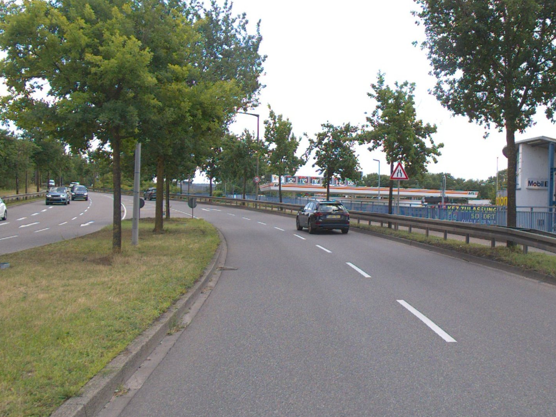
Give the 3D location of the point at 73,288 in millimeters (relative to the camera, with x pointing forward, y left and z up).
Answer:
(10341, 3278, -1222)

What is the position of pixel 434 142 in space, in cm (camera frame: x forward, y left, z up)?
(2881, -726, 291)

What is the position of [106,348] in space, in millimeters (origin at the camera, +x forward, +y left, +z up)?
(5963, 1589, -1242)

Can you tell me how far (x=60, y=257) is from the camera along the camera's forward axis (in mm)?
15891

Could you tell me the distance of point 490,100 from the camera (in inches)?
700

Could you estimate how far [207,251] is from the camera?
1691cm

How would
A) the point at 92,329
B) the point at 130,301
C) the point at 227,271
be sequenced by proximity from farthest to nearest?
the point at 227,271
the point at 130,301
the point at 92,329

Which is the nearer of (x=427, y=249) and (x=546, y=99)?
(x=546, y=99)

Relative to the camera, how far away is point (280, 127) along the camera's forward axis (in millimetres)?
50989

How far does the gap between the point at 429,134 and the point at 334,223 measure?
602 centimetres

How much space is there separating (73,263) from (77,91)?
152 inches

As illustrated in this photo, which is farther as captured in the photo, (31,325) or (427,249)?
(427,249)

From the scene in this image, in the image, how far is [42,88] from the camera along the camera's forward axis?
598 inches

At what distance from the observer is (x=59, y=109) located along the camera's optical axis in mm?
13510

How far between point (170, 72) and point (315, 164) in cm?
2699

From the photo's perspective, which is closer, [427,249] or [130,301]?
[130,301]

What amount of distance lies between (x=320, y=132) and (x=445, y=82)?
22.8 metres

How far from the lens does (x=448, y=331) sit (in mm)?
7293

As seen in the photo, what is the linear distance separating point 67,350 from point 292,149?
151ft

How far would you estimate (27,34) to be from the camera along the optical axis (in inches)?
538

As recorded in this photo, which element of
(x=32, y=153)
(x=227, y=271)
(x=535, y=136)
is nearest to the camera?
(x=227, y=271)

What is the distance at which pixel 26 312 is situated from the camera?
8.10 m

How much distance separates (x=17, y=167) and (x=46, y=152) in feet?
47.8
